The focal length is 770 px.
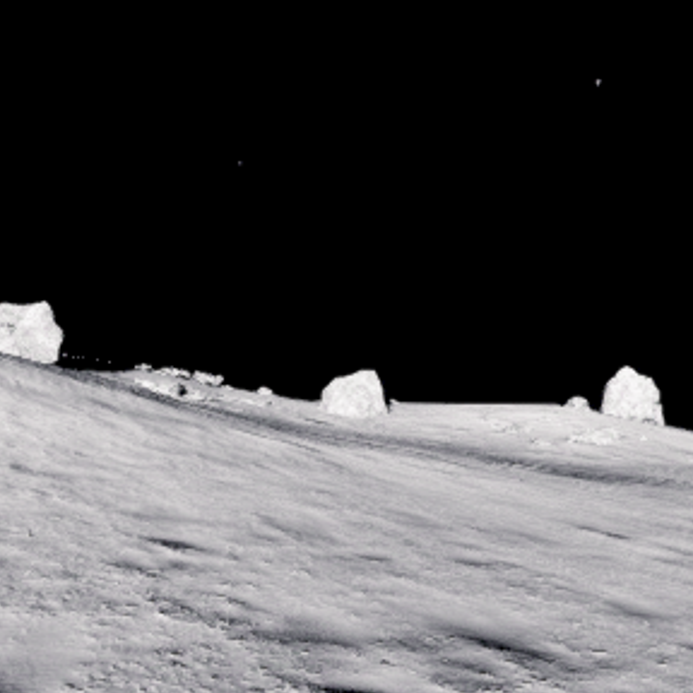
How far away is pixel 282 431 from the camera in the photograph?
69.2 feet

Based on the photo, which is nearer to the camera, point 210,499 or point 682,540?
point 210,499

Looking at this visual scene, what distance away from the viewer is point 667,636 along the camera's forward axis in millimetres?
7418

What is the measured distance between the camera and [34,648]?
5.40 metres

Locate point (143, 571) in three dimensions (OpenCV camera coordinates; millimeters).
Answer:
(-1874, 2194, 7549)

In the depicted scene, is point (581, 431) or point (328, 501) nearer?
point (328, 501)

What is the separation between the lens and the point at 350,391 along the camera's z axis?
3813 centimetres

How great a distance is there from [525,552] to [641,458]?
2181 cm

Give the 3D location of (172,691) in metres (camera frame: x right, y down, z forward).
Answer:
(-1.07, 2.21, 4.92)

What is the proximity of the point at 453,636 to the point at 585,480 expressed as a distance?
16.3m

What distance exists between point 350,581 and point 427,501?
621 centimetres

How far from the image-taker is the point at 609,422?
37.5 meters

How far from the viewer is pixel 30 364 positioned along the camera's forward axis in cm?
2088

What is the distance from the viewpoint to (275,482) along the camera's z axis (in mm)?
13517

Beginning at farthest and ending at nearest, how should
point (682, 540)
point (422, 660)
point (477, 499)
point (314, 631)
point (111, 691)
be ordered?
point (477, 499) > point (682, 540) > point (314, 631) > point (422, 660) > point (111, 691)

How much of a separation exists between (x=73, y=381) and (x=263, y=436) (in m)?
4.97

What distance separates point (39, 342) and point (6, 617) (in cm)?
2602

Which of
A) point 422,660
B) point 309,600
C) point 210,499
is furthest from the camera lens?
point 210,499

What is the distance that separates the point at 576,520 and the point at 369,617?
8631 millimetres

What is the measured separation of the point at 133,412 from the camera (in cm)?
1780

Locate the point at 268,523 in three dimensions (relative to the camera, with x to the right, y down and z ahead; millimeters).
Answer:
(-975, 2423, 10360)

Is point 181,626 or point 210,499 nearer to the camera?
point 181,626

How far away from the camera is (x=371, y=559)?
30.1 feet
